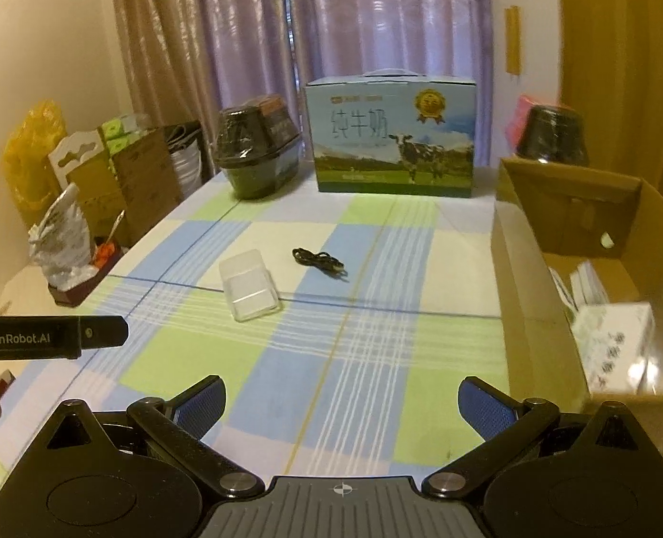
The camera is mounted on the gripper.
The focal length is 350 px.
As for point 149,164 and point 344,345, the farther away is point 149,164.
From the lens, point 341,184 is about 0.62 meters away.
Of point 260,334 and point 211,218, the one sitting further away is point 211,218.
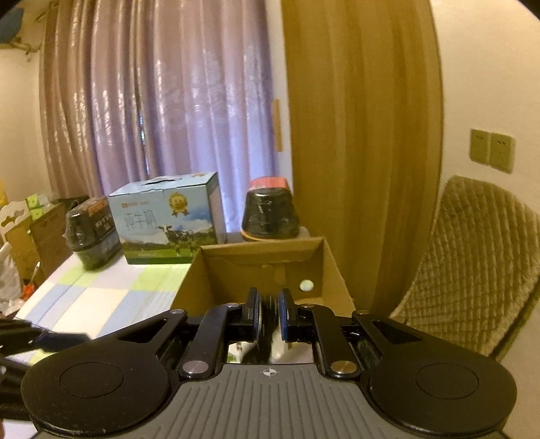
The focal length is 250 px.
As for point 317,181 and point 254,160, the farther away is point 254,160.
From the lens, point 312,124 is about 0.63 meters away.
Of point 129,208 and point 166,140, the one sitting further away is point 166,140.
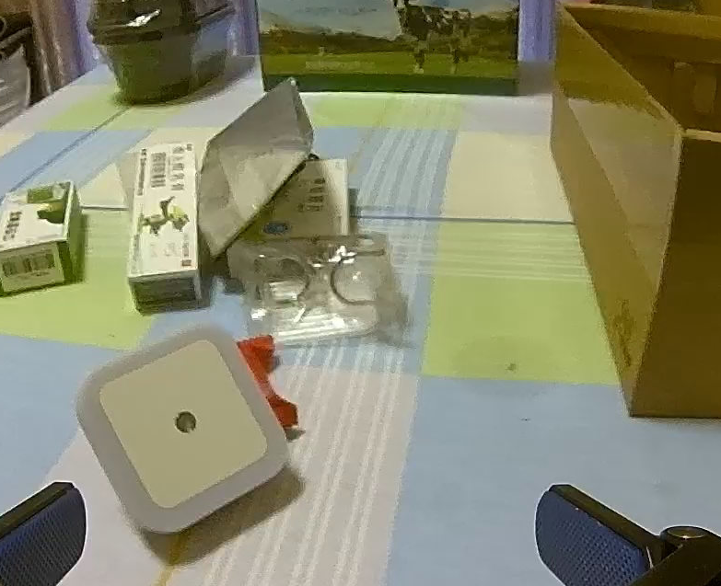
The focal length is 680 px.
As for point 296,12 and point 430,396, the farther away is point 296,12.
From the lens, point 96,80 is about 0.82 meters away.
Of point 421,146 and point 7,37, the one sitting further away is point 7,37.
